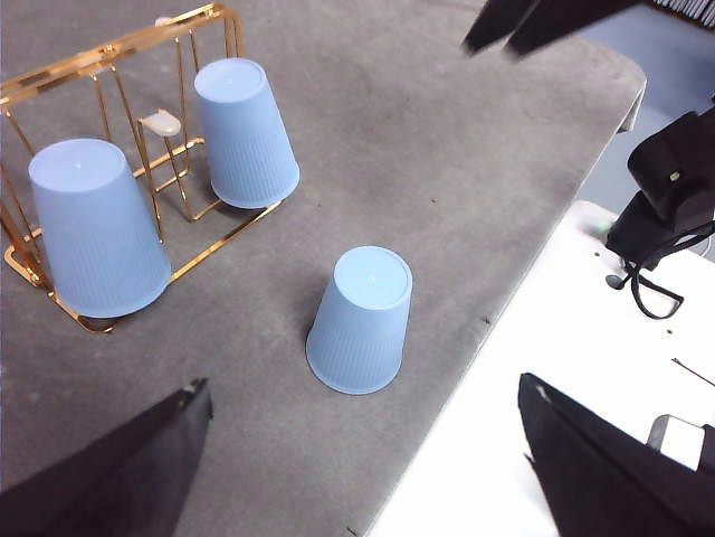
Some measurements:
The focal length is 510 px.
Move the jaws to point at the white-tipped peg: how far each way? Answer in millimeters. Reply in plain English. Shift it 146 millimeters left and 42 millimeters up.
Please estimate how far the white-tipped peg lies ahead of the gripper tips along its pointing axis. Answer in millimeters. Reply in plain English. Around 274 millimeters to go.
